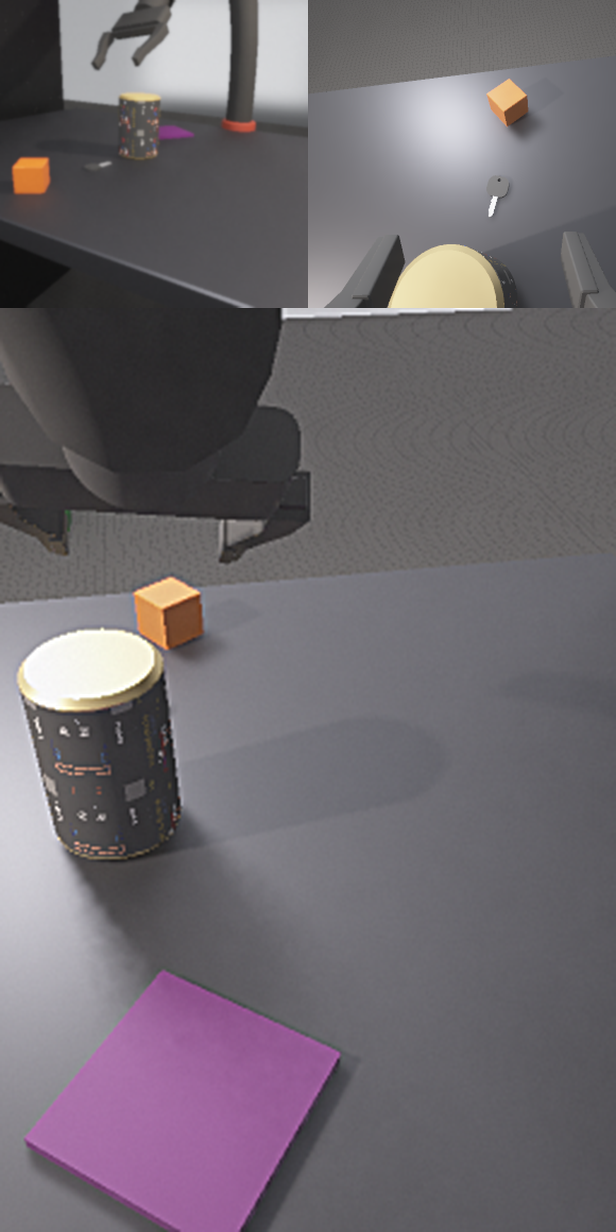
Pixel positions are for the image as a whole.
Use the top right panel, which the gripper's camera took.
* **depth at the point at column 461, row 168:** 0.325 m
* **farther item, the can at column 452, row 298 vs the cube at column 508, row 102:** the cube
* **camera-to-key at column 496, row 190 distance:** 0.297 m
* **the point at column 488, row 204 depth estimate:** 0.297 m
* **the point at column 460, row 235 observed depth:** 0.291 m
* **camera depth of the point at column 528, row 231:** 0.272 m
